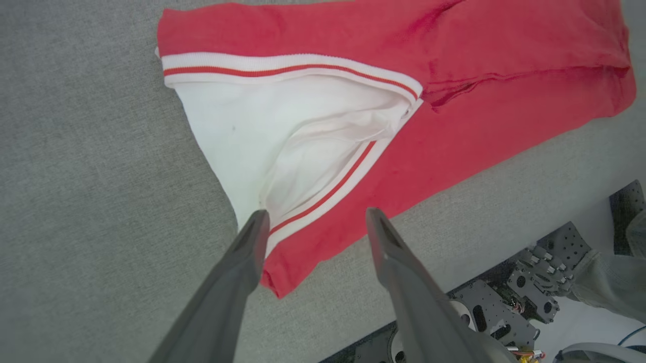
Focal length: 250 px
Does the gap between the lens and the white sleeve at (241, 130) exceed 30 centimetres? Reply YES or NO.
NO
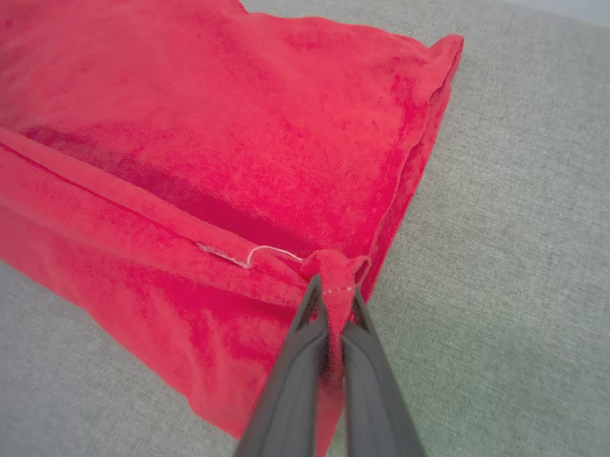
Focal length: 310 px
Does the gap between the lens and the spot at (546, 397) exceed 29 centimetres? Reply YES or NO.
NO
